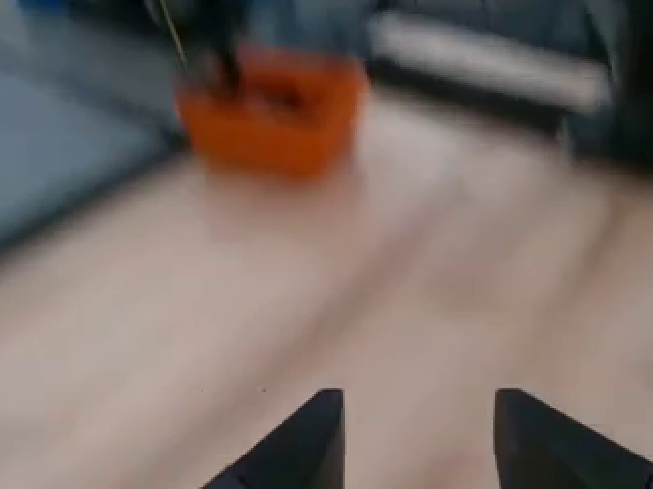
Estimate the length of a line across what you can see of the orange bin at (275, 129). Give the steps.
Real size ≈ 16.3 cm
Edges: (177, 102), (355, 122)
Apparent size = √((355 - 177)² + (122 - 102)²) = 179 px
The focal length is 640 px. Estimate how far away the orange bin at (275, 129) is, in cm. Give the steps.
Distance from the camera = focal length × real size / apparent size = 640 × 16.3 / 179 = 58.3 cm
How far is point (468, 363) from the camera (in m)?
0.444
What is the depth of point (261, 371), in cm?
43.9
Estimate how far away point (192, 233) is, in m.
0.554
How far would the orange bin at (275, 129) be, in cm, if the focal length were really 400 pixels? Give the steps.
Distance from the camera = focal length × real size / apparent size = 400 × 16.3 / 179 = 36.4 cm
